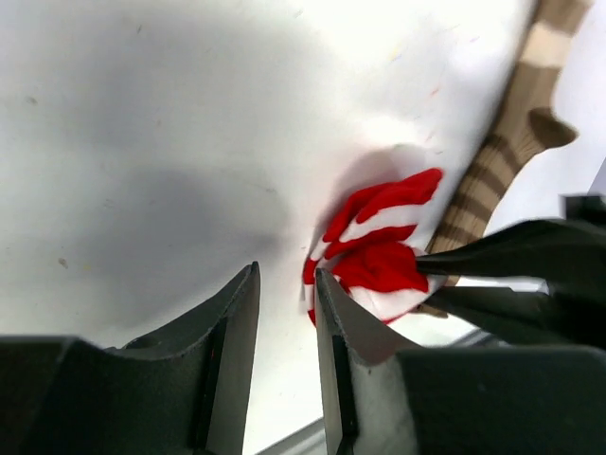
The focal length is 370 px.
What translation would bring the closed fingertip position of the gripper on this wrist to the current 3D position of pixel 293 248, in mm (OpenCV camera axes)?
(2, -8, 39)

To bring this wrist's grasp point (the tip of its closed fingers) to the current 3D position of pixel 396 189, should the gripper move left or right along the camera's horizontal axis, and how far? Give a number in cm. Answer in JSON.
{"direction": "right", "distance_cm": 5.6}

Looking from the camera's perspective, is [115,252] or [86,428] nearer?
[86,428]

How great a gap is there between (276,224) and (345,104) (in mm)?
63

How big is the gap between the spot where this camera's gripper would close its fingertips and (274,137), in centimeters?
5.6

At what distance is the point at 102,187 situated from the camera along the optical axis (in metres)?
0.118

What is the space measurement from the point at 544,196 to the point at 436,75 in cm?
31.1

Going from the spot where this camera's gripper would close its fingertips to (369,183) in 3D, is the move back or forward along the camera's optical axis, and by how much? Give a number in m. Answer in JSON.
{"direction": "forward", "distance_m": 0.057}

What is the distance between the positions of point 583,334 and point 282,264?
13.2cm

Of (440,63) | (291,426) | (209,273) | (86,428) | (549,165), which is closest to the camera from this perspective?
(86,428)

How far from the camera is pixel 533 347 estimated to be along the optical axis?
34 mm

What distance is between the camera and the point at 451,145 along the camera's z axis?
0.245 metres

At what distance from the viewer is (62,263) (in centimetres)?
12.0

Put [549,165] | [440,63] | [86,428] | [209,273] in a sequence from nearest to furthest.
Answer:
[86,428] < [209,273] < [440,63] < [549,165]

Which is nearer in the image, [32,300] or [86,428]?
[86,428]

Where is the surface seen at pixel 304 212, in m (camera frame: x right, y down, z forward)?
(0.001, -0.008, 0.183)

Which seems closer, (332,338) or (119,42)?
(332,338)

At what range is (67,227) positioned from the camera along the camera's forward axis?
117 millimetres

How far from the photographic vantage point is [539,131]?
29.4 centimetres

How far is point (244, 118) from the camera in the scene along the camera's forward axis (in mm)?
141

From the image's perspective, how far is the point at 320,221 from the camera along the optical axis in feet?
0.634

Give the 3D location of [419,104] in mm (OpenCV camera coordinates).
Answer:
(66, -70, 206)

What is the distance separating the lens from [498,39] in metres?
0.230

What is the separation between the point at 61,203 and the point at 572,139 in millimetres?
355

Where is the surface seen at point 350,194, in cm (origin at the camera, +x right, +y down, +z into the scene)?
(2.6, -1.9, 19.8)

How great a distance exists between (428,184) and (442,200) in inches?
2.78

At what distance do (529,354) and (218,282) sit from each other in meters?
0.145
